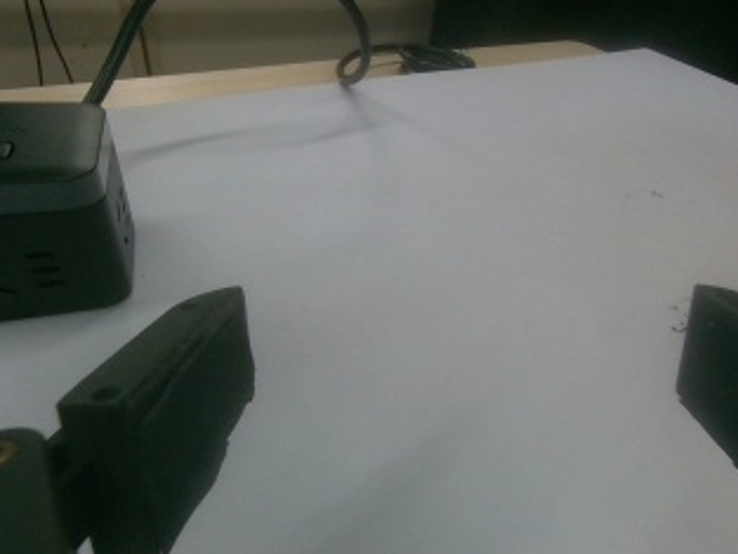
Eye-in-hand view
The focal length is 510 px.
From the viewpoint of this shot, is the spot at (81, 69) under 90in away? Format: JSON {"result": true}
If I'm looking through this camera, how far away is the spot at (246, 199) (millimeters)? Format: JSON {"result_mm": 271}
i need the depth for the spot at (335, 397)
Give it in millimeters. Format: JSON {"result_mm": 181}
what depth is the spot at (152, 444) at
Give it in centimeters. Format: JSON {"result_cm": 6.4}
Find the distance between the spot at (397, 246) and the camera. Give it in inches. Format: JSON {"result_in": 9.9}
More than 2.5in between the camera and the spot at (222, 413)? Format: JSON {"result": true}
